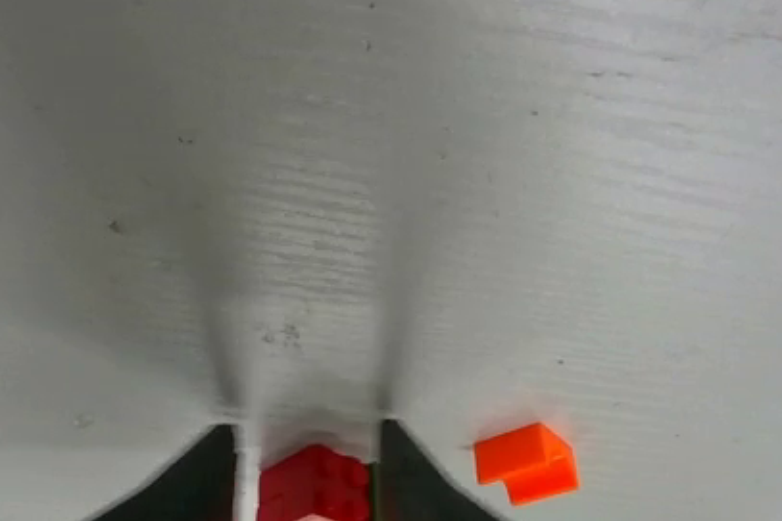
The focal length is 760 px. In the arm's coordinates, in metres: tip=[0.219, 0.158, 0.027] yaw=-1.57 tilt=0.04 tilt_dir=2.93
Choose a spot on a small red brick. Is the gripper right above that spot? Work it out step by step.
Small red brick: pixel (312, 500)
Spot straight below the gripper: (308, 413)
Error right in the image ≈ 0.001 m
Error up in the image ≈ -0.008 m
Image right, in the arm's axes = (cos(yaw), sin(yaw)) = (cos(-1.57), sin(-1.57)) = (0.001, -1.000)
Image up, in the arm's axes = (-sin(yaw), cos(yaw)) = (1.000, 0.001)
Move = error right × image right + error up × image up = 0.001 × (0.001, -1.000) + (-0.008) × (1.000, 0.001) = (-0.008, -0.001) m
Target = tip + move = (0.219, 0.158) + (-0.008, -0.001) = (0.211, 0.157) m
Distance to move = √((-0.008)² + (-0.001)²) = 0.008 m
Lined up (within 0.02 m)? 0.008 < 0.02, so yes
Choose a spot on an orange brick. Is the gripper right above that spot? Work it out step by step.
Orange brick: pixel (527, 460)
Spot straight below the gripper: (308, 413)
Error right in the image ≈ 0.045 m
Error up in the image ≈ -0.010 m
Image right, in the arm's axes = (cos(yaw), sin(yaw)) = (cos(-1.57), sin(-1.57)) = (0.001, -1.000)
Image up, in the arm's axes = (-sin(yaw), cos(yaw)) = (1.000, 0.001)
Move = error right × image right + error up × image up = 0.045 × (0.001, -1.000) + (-0.010) × (1.000, 0.001) = (-0.010, -0.045) m
Target = tip + move = (0.219, 0.158) + (-0.010, -0.045) = (0.209, 0.113) m
Distance to move = √((-0.010)² + (-0.045)²) = 0.046 m
Lined up (within 0.02 m)? 0.046 ≥ 0.02, so no
